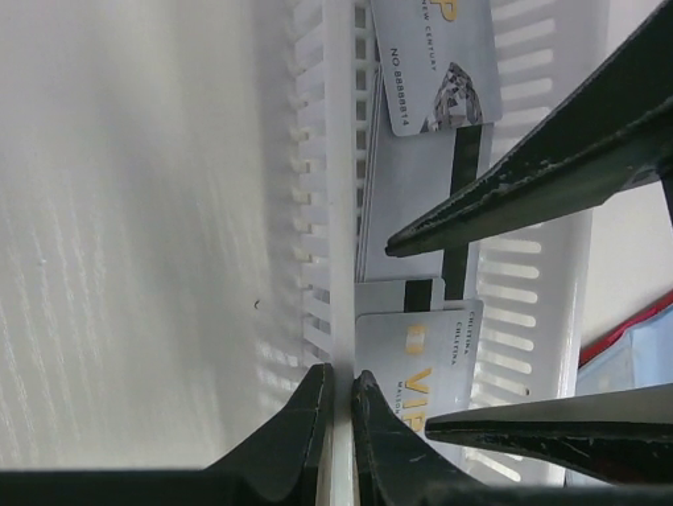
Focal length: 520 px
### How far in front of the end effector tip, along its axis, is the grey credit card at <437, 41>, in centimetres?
11.0 cm

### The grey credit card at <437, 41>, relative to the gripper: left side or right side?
Right

